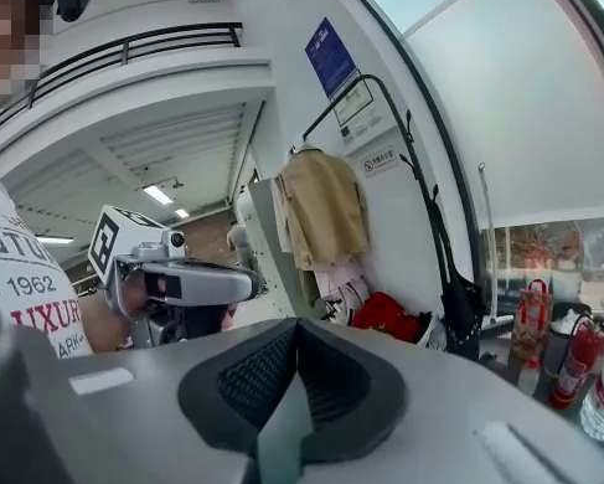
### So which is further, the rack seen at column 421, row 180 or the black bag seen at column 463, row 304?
the rack

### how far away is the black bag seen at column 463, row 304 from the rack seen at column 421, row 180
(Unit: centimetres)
45.8 centimetres

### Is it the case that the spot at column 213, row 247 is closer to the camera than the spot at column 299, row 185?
no

